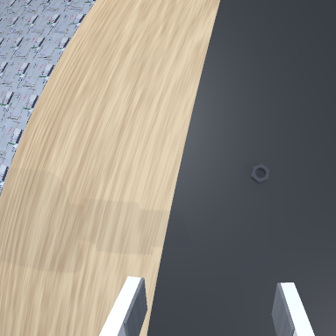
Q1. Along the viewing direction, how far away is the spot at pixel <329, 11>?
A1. About 255 mm.

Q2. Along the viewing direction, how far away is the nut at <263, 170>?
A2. About 209 mm.

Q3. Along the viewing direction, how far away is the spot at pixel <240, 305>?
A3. About 184 mm.

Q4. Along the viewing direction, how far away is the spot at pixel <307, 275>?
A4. About 182 mm.

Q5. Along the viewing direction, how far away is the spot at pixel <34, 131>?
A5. About 256 mm.

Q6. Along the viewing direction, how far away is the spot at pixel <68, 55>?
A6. About 280 mm.

